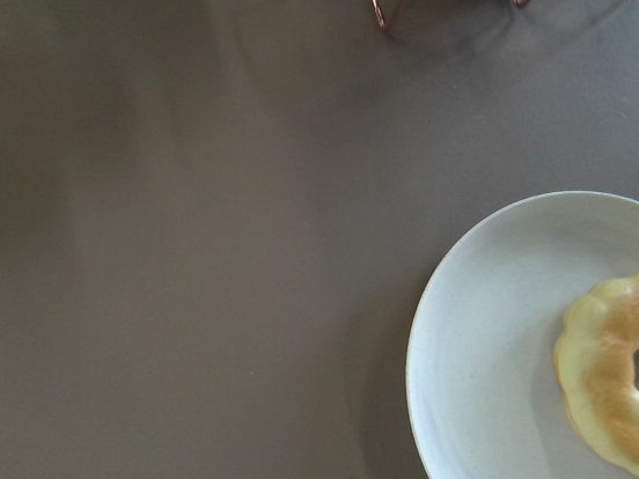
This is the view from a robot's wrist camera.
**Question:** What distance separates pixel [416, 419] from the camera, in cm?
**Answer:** It's roughly 22.3 cm from the lens.

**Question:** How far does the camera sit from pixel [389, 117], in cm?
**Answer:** Depth: 26.8 cm.

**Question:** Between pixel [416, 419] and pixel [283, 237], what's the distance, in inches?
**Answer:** Estimated: 3.8 in.

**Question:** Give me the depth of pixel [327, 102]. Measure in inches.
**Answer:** Somewhere near 10.3 in.

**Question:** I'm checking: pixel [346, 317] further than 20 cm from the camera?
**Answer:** yes

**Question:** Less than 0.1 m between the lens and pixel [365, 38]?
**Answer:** no

